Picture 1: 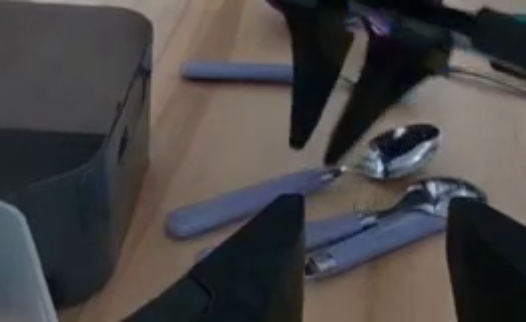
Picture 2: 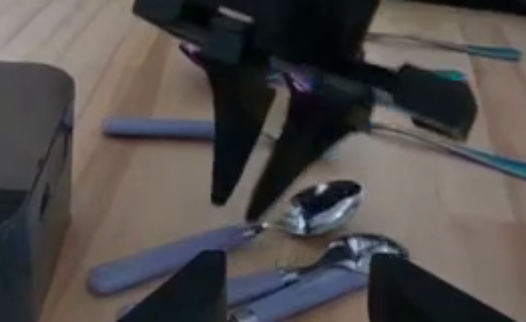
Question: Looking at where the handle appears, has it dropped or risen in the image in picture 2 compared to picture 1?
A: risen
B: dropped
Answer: B

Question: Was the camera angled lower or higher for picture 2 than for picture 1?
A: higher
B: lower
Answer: A

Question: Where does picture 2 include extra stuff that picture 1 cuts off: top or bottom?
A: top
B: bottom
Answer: A

